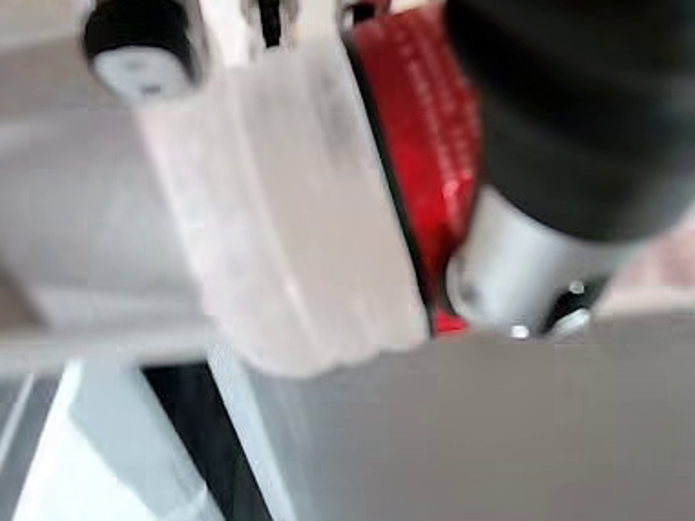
**Question:** Less than 25 cm from the camera: is that where the spot at pixel (145,119) is? Write 1 for yes and 0 for no.
**Answer:** 1

**Question:** Need the farther of the spot at pixel (633,234) and the spot at pixel (252,243) from the camera.
**Answer:** spot at pixel (252,243)

**Question:** The spot at pixel (351,155) or the spot at pixel (79,275): which one is farther away from the camera?
**Answer:** spot at pixel (79,275)

